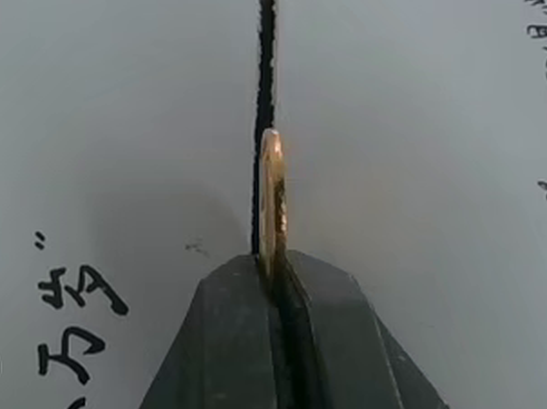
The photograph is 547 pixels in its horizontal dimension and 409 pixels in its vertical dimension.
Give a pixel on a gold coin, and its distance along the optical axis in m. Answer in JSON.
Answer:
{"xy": [270, 203], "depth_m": 0.104}

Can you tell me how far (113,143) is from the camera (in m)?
0.12

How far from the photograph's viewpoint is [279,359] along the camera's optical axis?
76 millimetres

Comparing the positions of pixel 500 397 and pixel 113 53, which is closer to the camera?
pixel 500 397

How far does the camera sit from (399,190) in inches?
4.60

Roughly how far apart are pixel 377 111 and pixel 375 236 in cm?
2.4

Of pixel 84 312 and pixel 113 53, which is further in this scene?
pixel 113 53

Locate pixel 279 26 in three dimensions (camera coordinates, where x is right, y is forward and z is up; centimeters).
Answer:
(0.1, 13.3, 3.2)

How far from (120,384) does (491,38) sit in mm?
88

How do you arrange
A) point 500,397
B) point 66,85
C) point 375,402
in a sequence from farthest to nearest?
point 66,85, point 500,397, point 375,402

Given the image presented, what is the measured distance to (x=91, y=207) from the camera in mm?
115

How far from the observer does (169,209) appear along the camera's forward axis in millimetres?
114

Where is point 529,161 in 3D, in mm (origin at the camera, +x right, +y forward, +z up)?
(41, 120, 7)

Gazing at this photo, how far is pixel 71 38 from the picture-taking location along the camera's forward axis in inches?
5.20

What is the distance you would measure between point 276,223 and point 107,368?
1.26 inches

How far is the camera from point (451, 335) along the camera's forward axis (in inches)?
4.18

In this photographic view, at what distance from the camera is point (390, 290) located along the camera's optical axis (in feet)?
0.36
